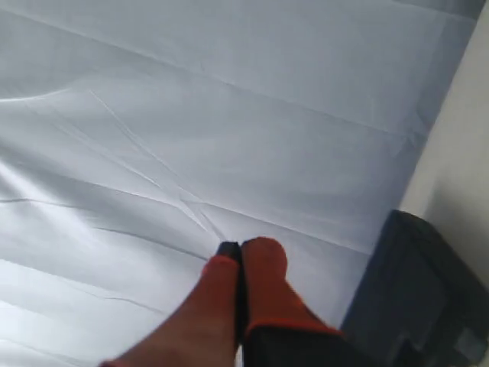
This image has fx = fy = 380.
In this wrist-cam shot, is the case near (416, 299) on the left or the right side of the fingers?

Measured against the claw, the case near (416, 299) lies right.

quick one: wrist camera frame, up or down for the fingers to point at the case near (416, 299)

Going by the hand-eye camera, the hand must shift toward the case near (416, 299) down.

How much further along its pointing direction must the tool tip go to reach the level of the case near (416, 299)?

Depth-wise, along the approach, the case near (416, 299) lies in front of the fingers by 9.4 in.

